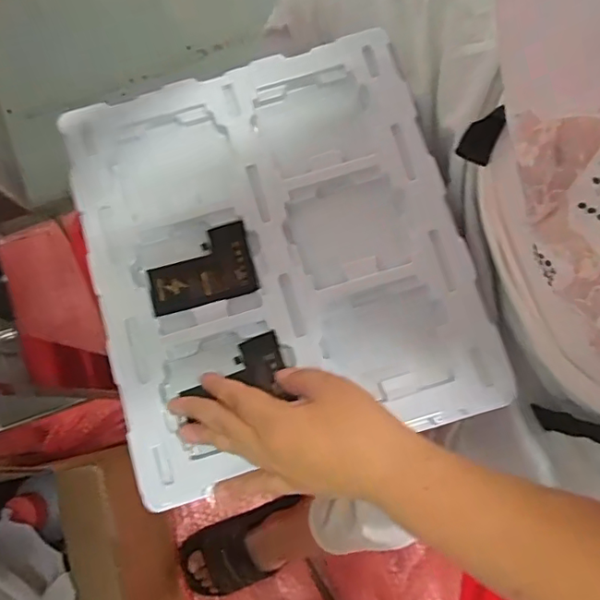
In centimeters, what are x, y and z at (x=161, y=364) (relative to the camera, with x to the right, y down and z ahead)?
(-10.3, 4.7, 39.6)

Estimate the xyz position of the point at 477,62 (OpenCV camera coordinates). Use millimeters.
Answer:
(137, -183, 412)

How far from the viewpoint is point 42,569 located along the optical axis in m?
0.605

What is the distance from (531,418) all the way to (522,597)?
0.631 ft

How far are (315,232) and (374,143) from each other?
0.086 metres

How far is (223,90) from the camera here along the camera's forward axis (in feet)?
1.438

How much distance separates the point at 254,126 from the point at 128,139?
102 mm

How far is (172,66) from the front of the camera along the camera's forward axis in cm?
109.2

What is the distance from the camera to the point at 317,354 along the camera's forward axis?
1.311ft

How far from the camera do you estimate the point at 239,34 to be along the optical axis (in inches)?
42.84

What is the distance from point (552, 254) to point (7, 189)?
0.342m

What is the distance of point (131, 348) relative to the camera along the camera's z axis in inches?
15.55

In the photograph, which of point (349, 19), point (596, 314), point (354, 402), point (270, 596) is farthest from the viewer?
point (270, 596)

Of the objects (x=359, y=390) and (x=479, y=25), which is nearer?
(x=359, y=390)

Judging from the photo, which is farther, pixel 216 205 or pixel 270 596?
pixel 270 596

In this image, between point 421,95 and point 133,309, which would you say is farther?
point 421,95

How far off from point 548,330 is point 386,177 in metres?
0.165

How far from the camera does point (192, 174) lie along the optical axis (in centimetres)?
42.8

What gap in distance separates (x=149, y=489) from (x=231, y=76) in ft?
1.077

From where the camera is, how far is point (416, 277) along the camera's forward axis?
40.5 cm

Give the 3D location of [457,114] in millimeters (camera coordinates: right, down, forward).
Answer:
(125, -148, 425)

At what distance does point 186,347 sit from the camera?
0.400 meters

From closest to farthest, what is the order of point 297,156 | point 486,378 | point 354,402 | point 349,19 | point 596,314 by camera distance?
point 596,314
point 354,402
point 486,378
point 297,156
point 349,19
